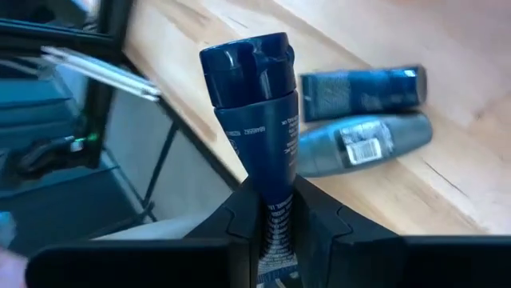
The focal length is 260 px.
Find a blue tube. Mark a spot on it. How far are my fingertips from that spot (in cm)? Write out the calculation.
Where the fingertips would meet: pixel (279, 187), depth ≈ 10.9 cm
Blue tube: pixel (247, 64), depth ≈ 7.4 cm
Forward = object depth - fingertip depth = 7.4 - 10.9 = -3.5 cm
Right of the fingertips ≈ -1.2 cm
Down from the fingertips ≈ -4.1 cm
Distance = √(forward² + right² + down²) = √((-3.5)² + (-1.2)² + (-4.1)²) = 5.5 cm
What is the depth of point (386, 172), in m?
0.219
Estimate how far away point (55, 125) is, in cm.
268.5
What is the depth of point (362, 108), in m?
0.201
